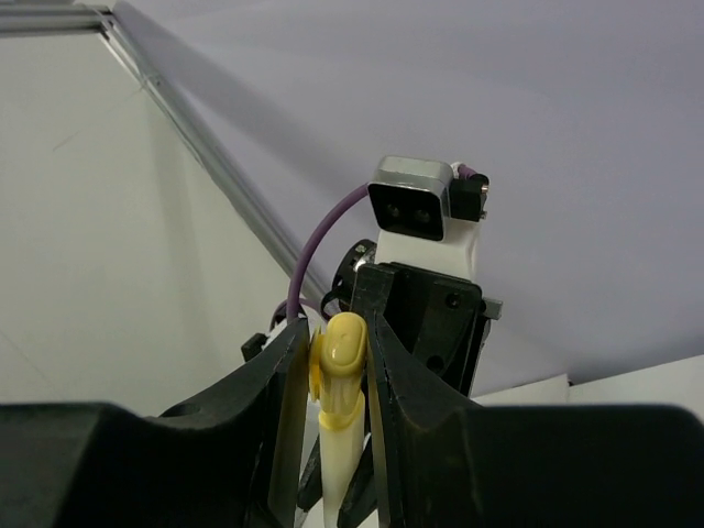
**Question:** What depth does the camera see the point at column 300, row 57 at (centimeters)? Spell it out.
**Answer:** Fifty-eight centimetres

**Question:** Of the point at column 380, row 202 and the point at column 359, row 15, which is a longer way from the camera?
**Answer:** The point at column 359, row 15

**Question:** Work out which of the point at column 453, row 349 and the point at column 407, row 383 is closer to the camera.
**Answer:** The point at column 407, row 383

**Question:** How much distance separates the camera from the point at column 581, row 507 (centimeters)? Spell it out.
**Answer:** Three centimetres

**Question:** Work out how far the point at column 349, row 343 is from the camera's viewpoint. In centimeters, please. Spell it out.
**Answer:** Fourteen centimetres

**Question:** how far away is the point at column 581, row 507 from the point at column 300, row 57
In centimeters, please. Spell it out.
**Answer:** Sixty-three centimetres

